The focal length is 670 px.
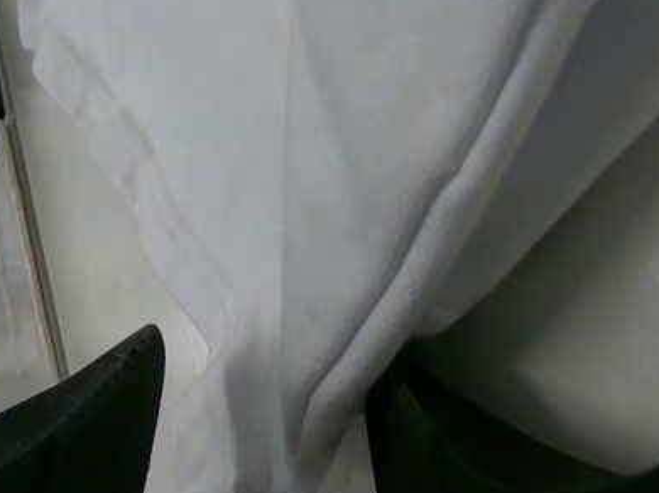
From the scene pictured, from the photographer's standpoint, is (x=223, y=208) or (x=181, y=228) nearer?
(x=223, y=208)

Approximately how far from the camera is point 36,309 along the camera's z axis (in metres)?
0.44

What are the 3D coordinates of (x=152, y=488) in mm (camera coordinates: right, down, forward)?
(-80, 110, 293)

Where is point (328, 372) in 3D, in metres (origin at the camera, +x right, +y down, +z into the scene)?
(0.000, 0.020, 0.108)

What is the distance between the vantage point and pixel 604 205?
100 mm

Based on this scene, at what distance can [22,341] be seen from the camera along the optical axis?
1.668ft

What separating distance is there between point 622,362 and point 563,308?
12 millimetres

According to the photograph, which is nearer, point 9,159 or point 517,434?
point 517,434

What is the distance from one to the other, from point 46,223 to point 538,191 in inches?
15.36

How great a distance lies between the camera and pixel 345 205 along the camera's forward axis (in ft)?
0.32

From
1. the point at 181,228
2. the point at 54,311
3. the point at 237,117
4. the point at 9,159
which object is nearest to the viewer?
the point at 237,117

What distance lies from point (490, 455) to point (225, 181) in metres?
0.12

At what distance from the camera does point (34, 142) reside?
424mm

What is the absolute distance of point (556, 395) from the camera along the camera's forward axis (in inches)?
4.33

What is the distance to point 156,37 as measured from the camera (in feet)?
0.70

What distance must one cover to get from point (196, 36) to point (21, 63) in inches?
11.84

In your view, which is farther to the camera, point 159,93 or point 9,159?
point 9,159

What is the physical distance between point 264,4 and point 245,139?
0.110 feet

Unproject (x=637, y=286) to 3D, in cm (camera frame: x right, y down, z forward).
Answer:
(4.4, 0.6, 9.7)

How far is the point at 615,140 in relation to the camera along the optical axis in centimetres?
9.3

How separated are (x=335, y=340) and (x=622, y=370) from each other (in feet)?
0.14

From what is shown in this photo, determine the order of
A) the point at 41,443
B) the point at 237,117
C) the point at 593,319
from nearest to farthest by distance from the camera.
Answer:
1. the point at 41,443
2. the point at 593,319
3. the point at 237,117

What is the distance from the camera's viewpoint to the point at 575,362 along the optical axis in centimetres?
10.6
